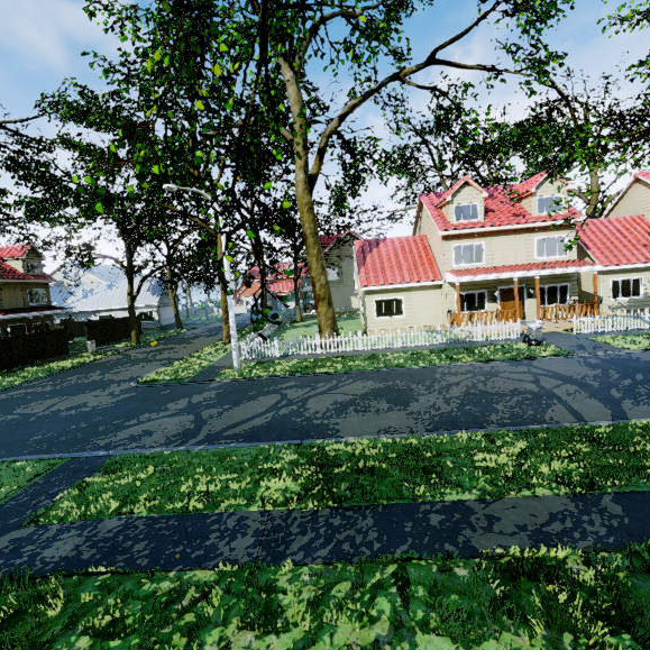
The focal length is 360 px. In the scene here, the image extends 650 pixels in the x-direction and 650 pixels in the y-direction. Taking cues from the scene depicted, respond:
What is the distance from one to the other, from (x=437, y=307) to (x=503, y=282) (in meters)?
4.21

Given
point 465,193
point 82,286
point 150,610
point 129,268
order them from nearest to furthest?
point 150,610, point 465,193, point 129,268, point 82,286

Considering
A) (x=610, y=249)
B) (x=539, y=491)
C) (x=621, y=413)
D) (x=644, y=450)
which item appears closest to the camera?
(x=539, y=491)

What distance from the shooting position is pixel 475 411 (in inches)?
404

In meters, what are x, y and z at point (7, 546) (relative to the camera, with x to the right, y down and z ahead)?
(-5.20, 3.61, 5.85)

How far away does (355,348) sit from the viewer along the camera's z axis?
65.4 ft

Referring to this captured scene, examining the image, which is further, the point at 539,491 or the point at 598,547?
the point at 539,491

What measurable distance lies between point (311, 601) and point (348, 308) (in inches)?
1484

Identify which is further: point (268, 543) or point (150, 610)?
point (268, 543)

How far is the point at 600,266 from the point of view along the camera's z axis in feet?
67.4

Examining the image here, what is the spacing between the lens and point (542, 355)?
1583 centimetres

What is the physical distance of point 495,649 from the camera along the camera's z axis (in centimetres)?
368

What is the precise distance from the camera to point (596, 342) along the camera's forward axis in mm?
17265

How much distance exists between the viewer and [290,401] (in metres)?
12.4

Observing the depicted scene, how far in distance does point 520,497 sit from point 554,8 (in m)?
26.4

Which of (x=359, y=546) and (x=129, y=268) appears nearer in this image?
(x=359, y=546)

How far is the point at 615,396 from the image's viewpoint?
10557 mm

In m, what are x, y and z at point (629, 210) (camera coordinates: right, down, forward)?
(22.43, -8.50, 26.89)

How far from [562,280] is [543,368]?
11.7 metres

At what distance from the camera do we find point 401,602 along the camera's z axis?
14.1ft

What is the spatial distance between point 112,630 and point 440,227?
2257 centimetres

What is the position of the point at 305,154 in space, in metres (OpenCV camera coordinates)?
(-1.09, -9.64, 19.94)

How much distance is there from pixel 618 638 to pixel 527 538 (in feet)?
4.84
